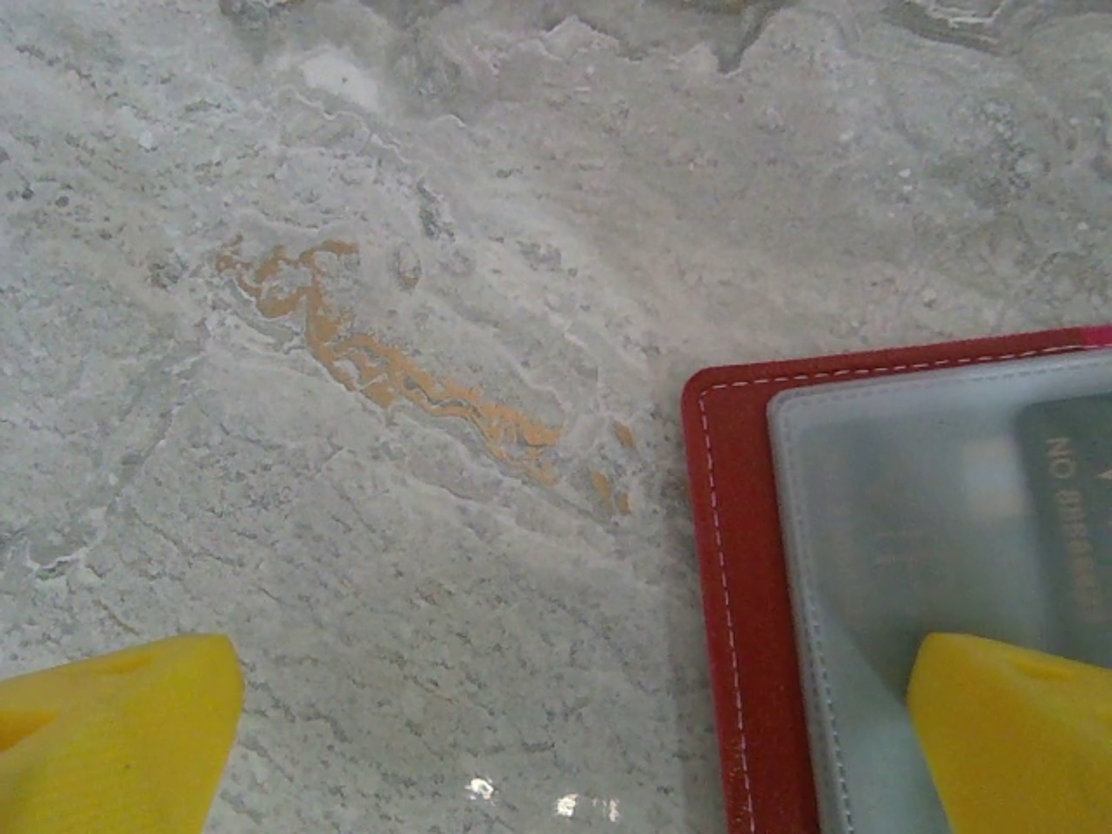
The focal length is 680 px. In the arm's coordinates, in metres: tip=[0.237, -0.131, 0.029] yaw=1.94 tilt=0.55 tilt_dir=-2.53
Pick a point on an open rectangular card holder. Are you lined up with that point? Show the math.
Open rectangular card holder: pixel (727, 574)
Spot straight below the gripper: (589, 644)
Error right in the image ≈ 0.022 m
Error up in the image ≈ 0.012 m
Image right, in the arm's axes = (cos(yaw), sin(yaw)) = (cos(1.94), sin(1.94)) = (-0.361, 0.933)
Image up, in the arm's axes = (-sin(yaw), cos(yaw)) = (-0.933, -0.361)
Move = error right * image right + error up * image up = 0.022 * (-0.361, 0.933) + 0.012 * (-0.933, -0.361) = (-0.019, 0.016) m
Goal = tip + move = (0.237, -0.131) + (-0.019, 0.016) = (0.218, -0.115) m
Length of the move = sqrt((-0.019)^2 + 0.016^2) = 0.025 m
Lined up (within 0.02 m)? 0.025 >= 0.02, so no
